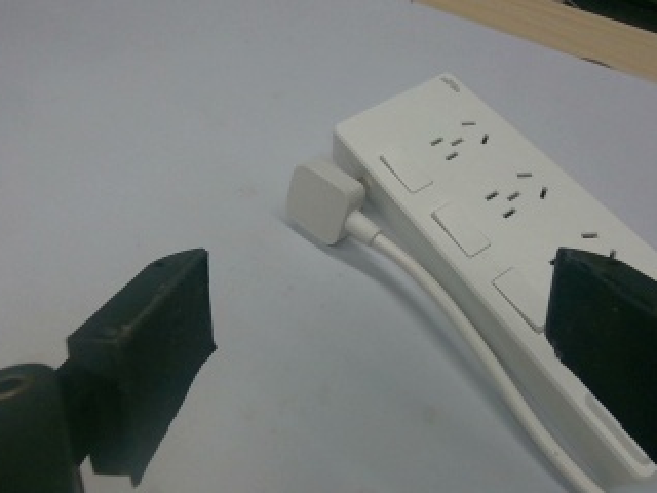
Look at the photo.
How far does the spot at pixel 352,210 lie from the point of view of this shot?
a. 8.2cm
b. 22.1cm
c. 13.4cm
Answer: b.
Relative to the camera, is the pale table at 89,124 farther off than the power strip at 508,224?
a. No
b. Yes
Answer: b.
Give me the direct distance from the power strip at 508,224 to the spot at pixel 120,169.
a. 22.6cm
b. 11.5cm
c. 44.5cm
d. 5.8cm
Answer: a.
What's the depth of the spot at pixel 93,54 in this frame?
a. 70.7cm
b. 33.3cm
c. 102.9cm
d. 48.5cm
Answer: b.
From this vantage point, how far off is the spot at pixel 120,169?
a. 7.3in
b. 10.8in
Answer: b.
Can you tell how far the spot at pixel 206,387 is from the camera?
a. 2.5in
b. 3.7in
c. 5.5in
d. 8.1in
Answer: d.
